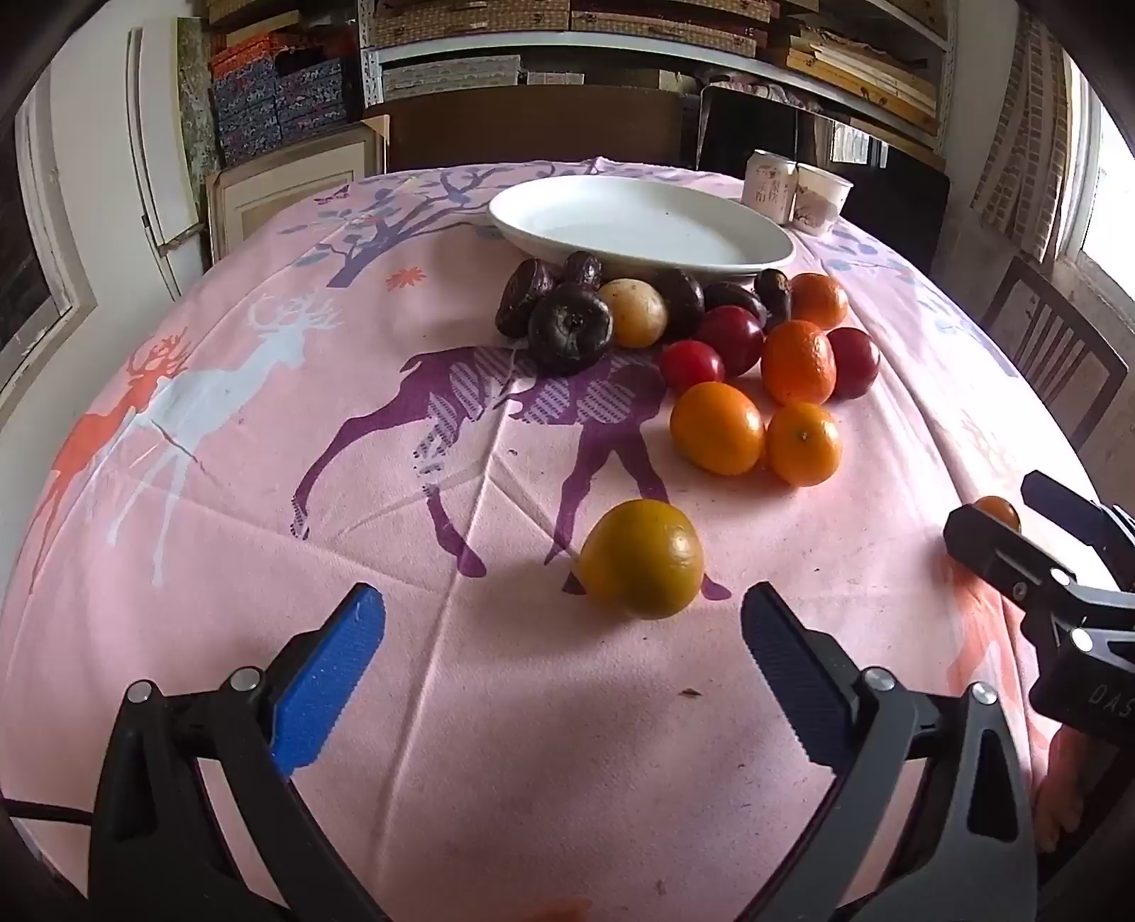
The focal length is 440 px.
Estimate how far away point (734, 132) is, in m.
2.12
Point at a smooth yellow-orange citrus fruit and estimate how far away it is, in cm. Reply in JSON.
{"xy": [642, 559], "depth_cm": 11.6}
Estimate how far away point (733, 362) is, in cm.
20.6
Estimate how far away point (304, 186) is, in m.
0.91
